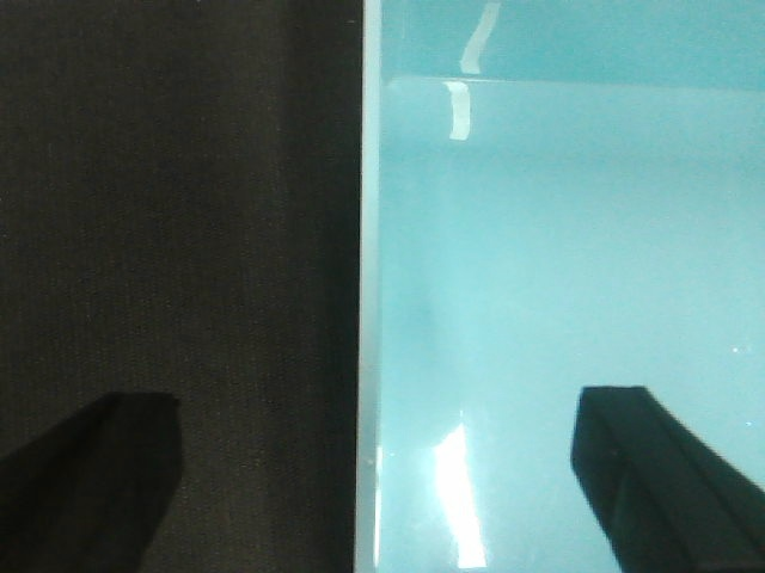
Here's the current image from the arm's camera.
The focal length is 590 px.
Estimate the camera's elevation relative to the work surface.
23.3 cm
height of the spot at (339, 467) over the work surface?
0.0 cm
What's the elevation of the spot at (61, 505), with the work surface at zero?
15.4 cm
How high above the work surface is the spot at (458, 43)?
2.5 cm
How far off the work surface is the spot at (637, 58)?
2.2 cm
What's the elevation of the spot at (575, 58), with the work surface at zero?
2.0 cm
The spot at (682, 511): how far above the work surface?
15.8 cm
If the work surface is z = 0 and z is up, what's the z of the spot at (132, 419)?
13.6 cm
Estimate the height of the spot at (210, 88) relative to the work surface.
0.0 cm
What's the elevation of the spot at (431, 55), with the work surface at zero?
1.7 cm
